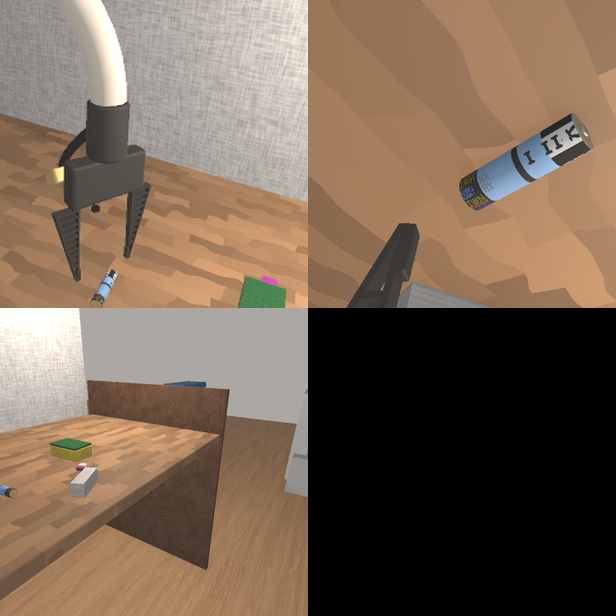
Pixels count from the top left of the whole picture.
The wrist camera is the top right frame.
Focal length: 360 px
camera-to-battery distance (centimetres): 16
